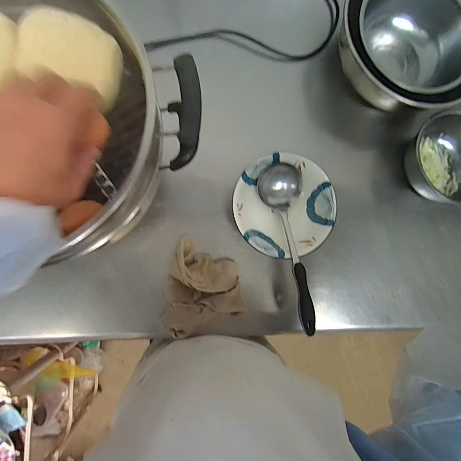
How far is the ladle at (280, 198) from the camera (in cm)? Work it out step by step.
Edges: (289, 164), (306, 335)
Actual span: about 33.8 cm
Apparent span = sqrt((306 - 289)^2 + (335 - 164)^2) = 172 px
Focal length: about 260 px
Depth = focal length * actual span / apparent span = 260 * 33.8 / 172 = 51.1 cm
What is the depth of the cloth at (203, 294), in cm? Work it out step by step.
Edges: (184, 237), (184, 338)
Actual span: about 19.6 cm
Apparent span = 338 - 237 = 101 px
Depth = focal length * actual span / apparent span = 260 * 19.6 / 101 = 50.5 cm
